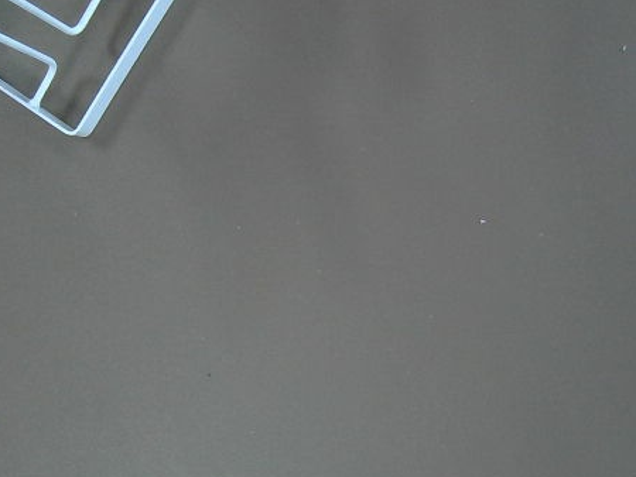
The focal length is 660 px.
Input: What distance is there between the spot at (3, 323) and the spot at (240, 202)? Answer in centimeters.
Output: 14.5
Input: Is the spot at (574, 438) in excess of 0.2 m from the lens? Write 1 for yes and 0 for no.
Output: 1
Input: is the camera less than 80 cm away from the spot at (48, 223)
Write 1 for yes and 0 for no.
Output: 1
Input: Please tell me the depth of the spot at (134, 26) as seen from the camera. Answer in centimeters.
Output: 34.3
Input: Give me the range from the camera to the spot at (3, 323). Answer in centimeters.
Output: 36.4
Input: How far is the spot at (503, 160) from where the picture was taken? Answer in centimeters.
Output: 33.1
